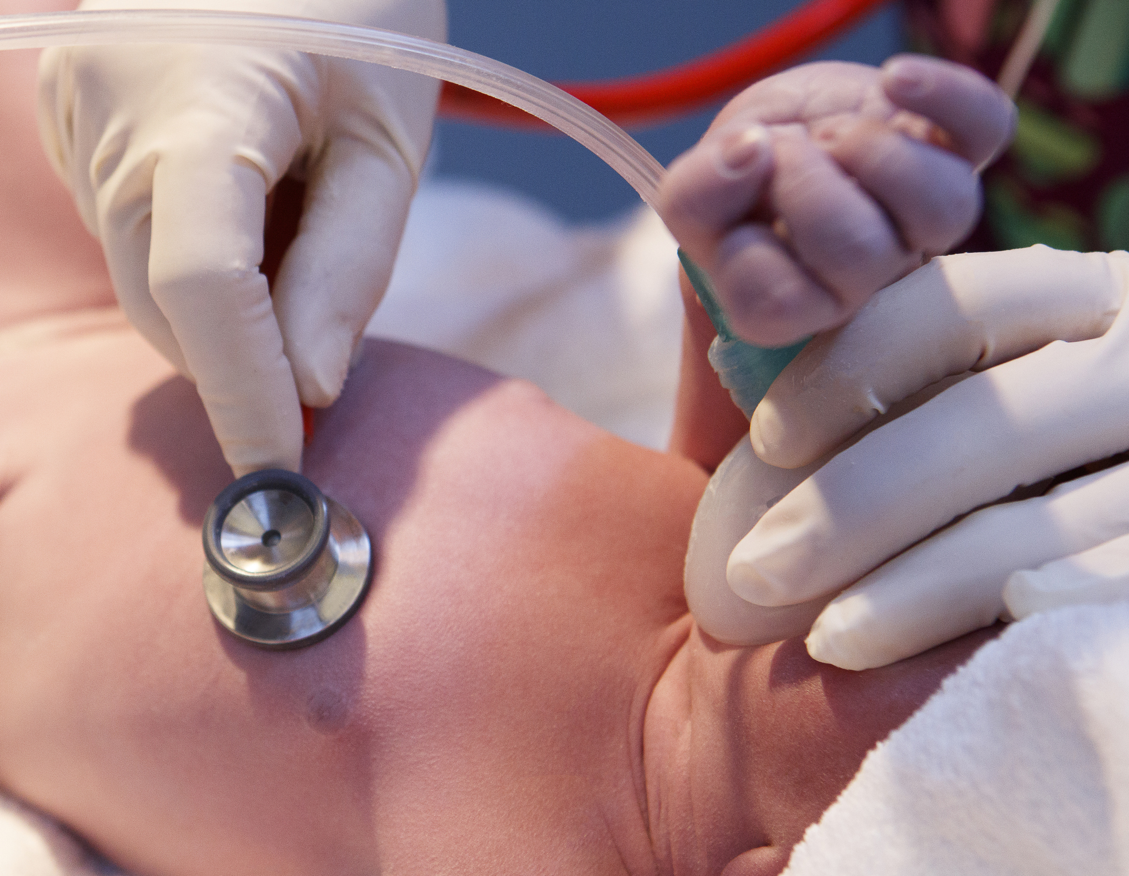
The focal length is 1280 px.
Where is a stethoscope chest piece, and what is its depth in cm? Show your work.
Location: (282, 561)
Edges: (242, 478), (323, 638)
Size in pixels = sqrt((323 - 242)**2 + (638 - 478)**2) = 179 px
Physical size ~ 3.1 cm
Depth = focal length * physical size / size in pixels = 1280 * 3.1 / 179 = 22.2 cm
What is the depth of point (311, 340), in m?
0.229
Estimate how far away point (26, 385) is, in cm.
27.4
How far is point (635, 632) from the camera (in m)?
0.237
